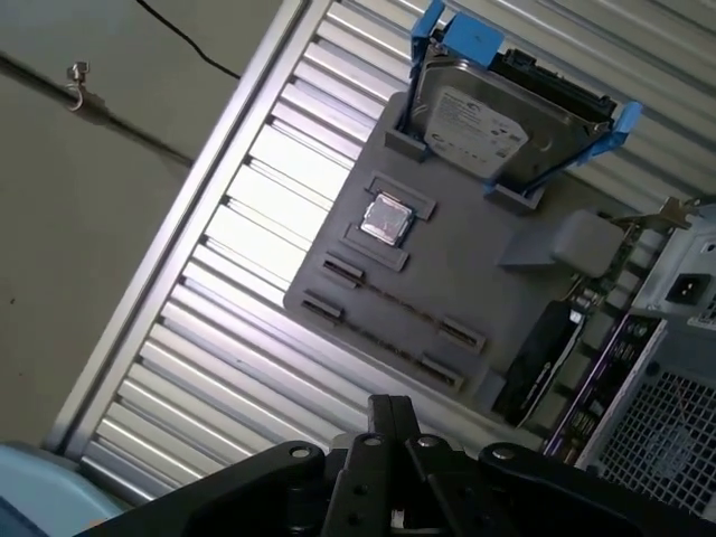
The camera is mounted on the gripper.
Question: Does the processor chip at column 386, row 220 measure less than 7 cm from side to side?
Answer: yes

Question: what's the real distance the white printed label at column 473, row 137 to the processor chip at column 386, row 220
Answer: around 9.6 cm

Question: Who's closer to the camera, the processor chip at column 386, row 220 or the white printed label at column 473, row 137?
Answer: the white printed label

